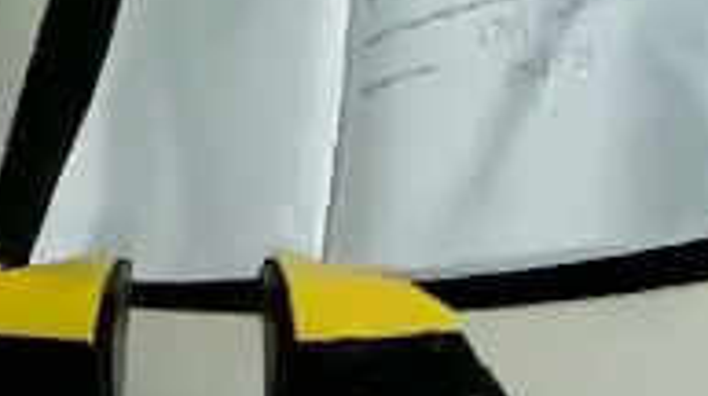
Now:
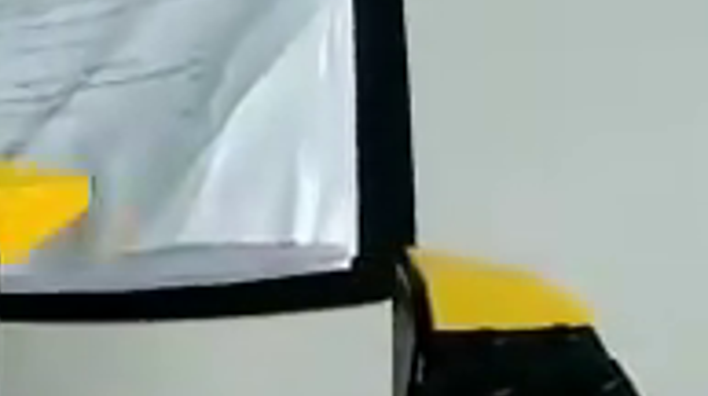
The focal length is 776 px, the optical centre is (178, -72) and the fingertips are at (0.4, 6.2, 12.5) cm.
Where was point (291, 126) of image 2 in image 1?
out of view
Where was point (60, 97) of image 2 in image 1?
out of view
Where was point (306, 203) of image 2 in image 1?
out of view
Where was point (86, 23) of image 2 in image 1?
out of view
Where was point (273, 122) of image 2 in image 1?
out of view
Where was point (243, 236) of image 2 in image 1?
out of view
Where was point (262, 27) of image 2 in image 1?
out of view
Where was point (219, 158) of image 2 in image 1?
out of view
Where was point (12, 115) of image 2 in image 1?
[510, 19]
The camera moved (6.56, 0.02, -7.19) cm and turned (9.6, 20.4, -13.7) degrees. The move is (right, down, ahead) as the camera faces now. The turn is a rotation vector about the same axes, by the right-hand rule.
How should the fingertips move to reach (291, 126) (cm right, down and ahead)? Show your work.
Same point in image 1: out of view, so can't triangulate
Depth by eye ~ 20.1 cm
Right of the camera ~ 3.0 cm
Down from the camera ~ 5.3 cm
From the fingertips = (right, down, depth) - fingertips = (3.0, 5.3, 20.1) - (0.4, 6.2, 12.5) = (2.6, -0.9, 7.6) cm
Between the fingers? no
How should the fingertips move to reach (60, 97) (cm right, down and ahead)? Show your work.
Same point in image 1: out of view, so can't triangulate
Depth by eye ~ 26.2 cm
Right of the camera = (x - centre x) * depth / focal length = (60 - 178) * 26.2 / 776 = -4.0 cm
Down from the camera = (y - centre y) * depth / focal length = (97 - (-72)) * 26.2 / 776 = 5.7 cm
From the fingertips = (right, down, depth) - fingertips = (-4.0, 5.7, 26.2) - (0.4, 6.2, 12.5) = (-4.4, -0.5, 13.7) cm
Between the fingers? no
